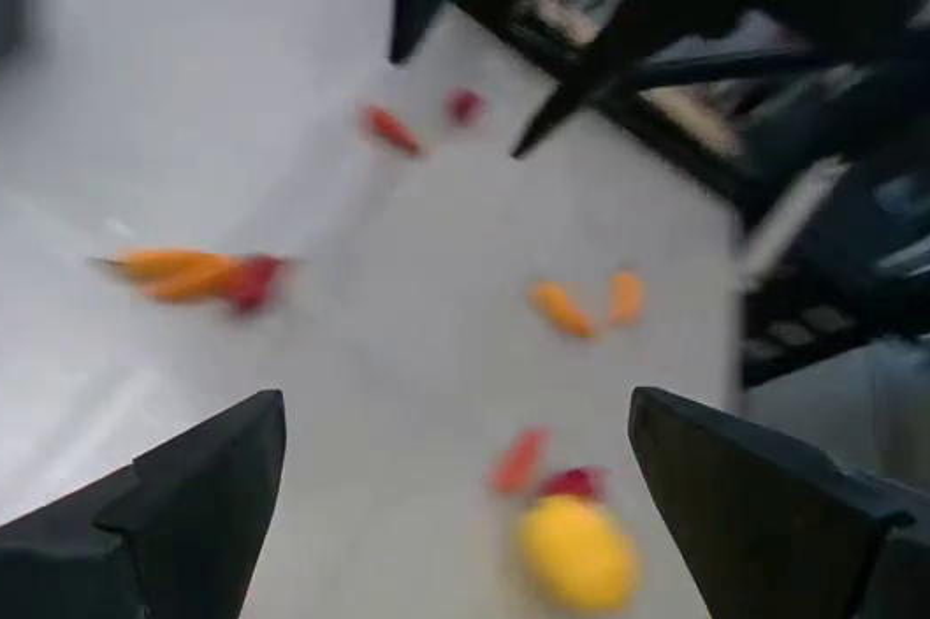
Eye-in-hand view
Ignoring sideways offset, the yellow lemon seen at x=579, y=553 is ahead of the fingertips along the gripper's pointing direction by 138 millimeters.
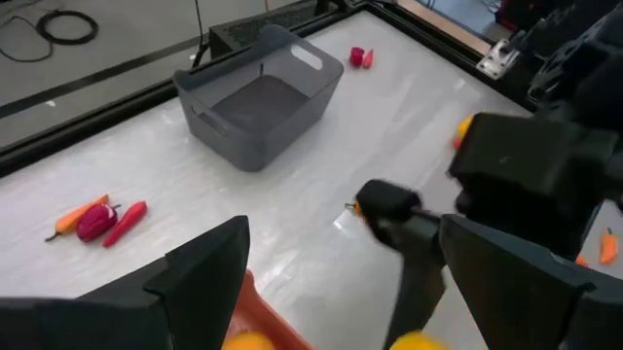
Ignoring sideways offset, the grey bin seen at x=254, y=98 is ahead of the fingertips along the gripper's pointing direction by 390 millimeters.
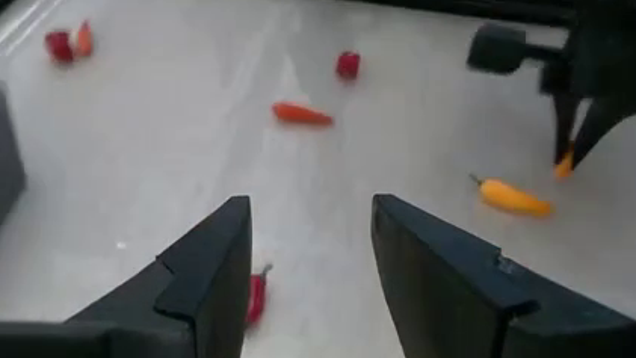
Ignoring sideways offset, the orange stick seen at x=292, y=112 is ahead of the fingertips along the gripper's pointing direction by 332 millimeters.
